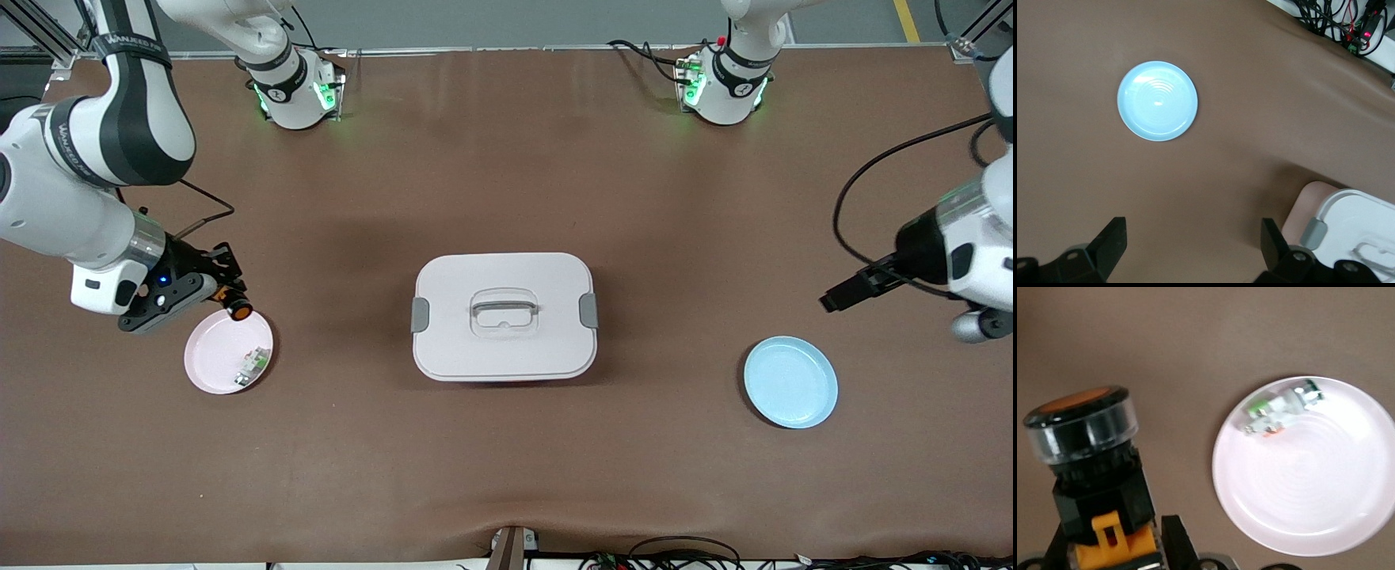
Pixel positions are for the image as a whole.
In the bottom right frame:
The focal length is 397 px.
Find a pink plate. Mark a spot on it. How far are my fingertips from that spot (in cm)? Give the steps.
Where the fingertips would meet: pixel (1124, 533), depth ≈ 16.4 cm
Pink plate: pixel (1331, 491), depth ≈ 40.8 cm
Ahead = object depth - fingertip depth = 40.8 - 16.4 = 24.4 cm
Right of the fingertips ≈ 19.8 cm
Down from the fingertips ≈ 4.6 cm
Total distance = sqrt(ahead^2 + right^2 + down^2) = sqrt(24.4^2 + 19.8^2 + 4.6^2) = 31.8 cm
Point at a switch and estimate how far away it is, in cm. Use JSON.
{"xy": [1090, 449], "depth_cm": 11.6}
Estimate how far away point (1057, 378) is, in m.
0.438
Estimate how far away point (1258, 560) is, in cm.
42.6
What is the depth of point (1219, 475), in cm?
40.9
